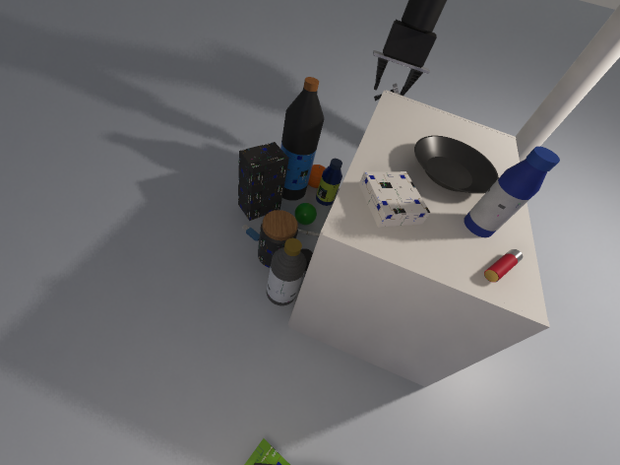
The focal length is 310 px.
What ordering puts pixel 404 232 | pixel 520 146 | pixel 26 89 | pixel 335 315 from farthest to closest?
pixel 26 89
pixel 520 146
pixel 335 315
pixel 404 232

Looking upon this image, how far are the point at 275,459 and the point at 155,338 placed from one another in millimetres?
291

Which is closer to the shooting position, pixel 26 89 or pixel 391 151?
pixel 391 151

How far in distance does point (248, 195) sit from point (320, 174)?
228 mm

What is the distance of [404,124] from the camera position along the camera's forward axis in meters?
0.604

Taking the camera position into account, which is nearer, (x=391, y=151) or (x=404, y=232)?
(x=404, y=232)

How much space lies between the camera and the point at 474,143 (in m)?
0.611

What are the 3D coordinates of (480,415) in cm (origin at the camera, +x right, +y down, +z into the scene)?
(32.7, 34.9, 59.6)

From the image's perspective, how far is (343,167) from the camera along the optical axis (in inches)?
38.75

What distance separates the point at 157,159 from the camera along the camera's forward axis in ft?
2.793

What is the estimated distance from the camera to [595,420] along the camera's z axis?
0.634m

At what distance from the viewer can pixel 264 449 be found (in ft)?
1.573

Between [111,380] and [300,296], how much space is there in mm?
344

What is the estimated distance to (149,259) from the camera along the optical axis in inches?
26.07

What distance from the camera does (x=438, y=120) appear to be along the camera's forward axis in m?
0.641

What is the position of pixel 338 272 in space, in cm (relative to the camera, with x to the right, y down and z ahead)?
(4.0, 5.6, 43.8)

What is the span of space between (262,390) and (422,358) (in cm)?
28.5

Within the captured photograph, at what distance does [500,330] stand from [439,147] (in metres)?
0.315

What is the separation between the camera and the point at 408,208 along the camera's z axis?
41.6 cm

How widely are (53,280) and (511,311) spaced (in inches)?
30.34

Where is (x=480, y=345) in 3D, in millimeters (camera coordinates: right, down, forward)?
(245, 161, 446)

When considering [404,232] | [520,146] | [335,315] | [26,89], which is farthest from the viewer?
[26,89]

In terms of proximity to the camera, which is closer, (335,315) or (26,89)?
(335,315)
